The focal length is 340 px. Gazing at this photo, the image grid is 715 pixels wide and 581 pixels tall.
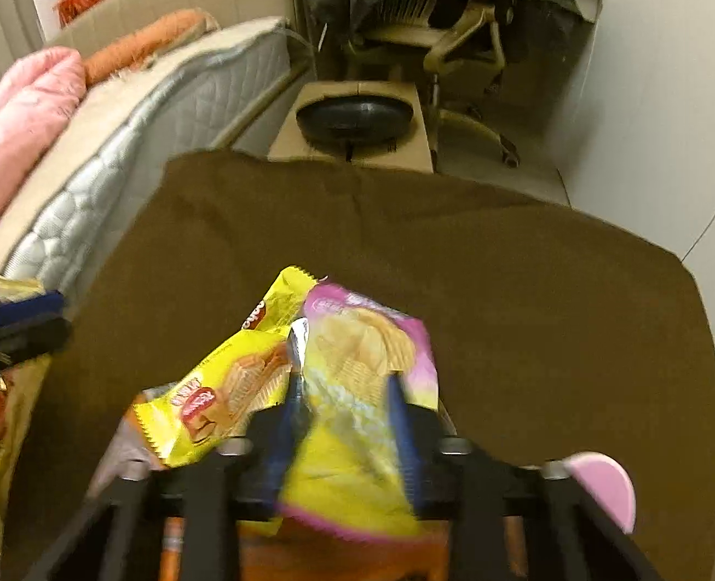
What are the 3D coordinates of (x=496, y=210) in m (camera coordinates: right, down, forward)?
(0.104, -0.060, 0.235)

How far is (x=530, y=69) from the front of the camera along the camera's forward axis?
105.4 cm

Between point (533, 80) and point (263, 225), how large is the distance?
1.47 meters

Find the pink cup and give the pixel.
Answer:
(608,484)

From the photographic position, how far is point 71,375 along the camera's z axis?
154mm

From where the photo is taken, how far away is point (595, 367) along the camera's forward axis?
16.9cm

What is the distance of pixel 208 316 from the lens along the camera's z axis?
18.1 centimetres

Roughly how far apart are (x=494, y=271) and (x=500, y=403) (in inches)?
3.35

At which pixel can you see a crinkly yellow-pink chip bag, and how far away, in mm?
(365, 368), 125 mm

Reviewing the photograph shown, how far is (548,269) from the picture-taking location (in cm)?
20.8

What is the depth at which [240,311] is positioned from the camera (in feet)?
0.60

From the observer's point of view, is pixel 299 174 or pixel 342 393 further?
pixel 299 174

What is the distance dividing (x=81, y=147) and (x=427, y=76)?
1093mm

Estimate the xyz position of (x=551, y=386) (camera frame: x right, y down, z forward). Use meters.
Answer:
(0.109, 0.053, 0.162)

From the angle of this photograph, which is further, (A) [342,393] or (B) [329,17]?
(B) [329,17]

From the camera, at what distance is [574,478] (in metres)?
0.06

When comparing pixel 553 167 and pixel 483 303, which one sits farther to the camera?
pixel 553 167

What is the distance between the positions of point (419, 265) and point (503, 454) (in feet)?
0.39

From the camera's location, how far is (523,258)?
0.21 metres
